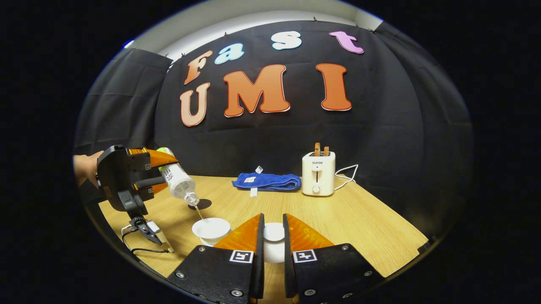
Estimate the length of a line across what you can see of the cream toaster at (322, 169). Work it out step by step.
Real size: about 11.6 cm
Opposite edges: (301, 169), (335, 170)
Size in the image = sqrt((335 - 301)^2 + (170 - 169)^2) = 34 px
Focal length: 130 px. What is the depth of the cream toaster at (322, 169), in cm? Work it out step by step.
Depth = focal length * real size / size in the image = 130 * 11.6 / 34 = 44.4 cm
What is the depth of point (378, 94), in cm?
43.0
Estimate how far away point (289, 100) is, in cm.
59.4
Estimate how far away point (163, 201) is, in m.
0.417
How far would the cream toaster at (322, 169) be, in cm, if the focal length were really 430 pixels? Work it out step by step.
Depth = focal length * real size / size in the image = 430 * 11.6 / 34 = 146.7 cm
